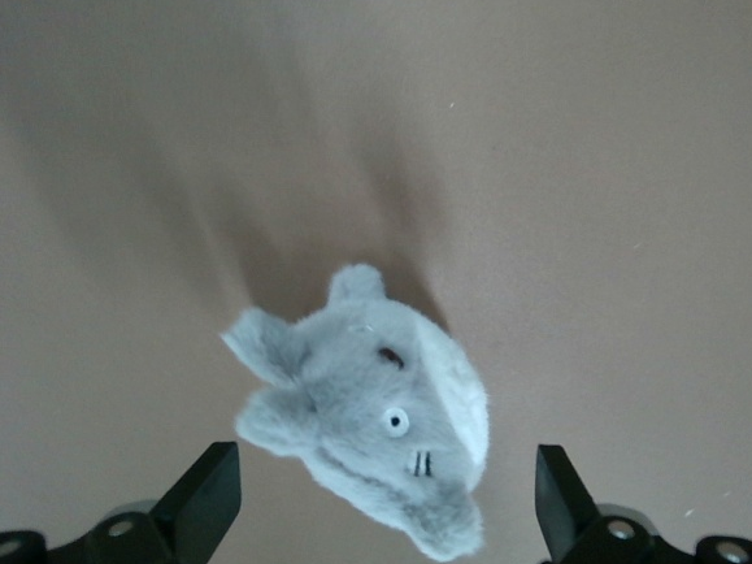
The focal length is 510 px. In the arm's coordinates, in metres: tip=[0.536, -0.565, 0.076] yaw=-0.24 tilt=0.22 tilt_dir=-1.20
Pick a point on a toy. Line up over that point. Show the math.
Toy: at (370, 406)
Going straight down, the gripper lands at: (386, 458)
Error right in the image ~ -0.004 m
Error up in the image ~ 0.017 m
Image right, in the arm's axes = (cos(yaw), sin(yaw)) = (cos(-0.24), sin(-0.24)) = (0.971, -0.238)
Image up, in the arm's axes = (-sin(yaw), cos(yaw)) = (0.238, 0.971)
Move = error right * image right + error up * image up = -0.004 * (0.971, -0.238) + 0.017 * (0.238, 0.971) = (0.000, 0.017) m
Target = tip + move = (0.536, -0.565) + (0.000, 0.017) = (0.536, -0.548) m
Distance to move = sqrt(0.000**2 + 0.017**2) = 0.017 m
Lined up before the move (within 0.02 m)? 0.017 < 0.02, so yes
